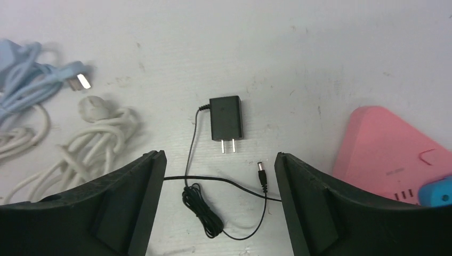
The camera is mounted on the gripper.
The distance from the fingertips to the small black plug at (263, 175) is 13 cm.
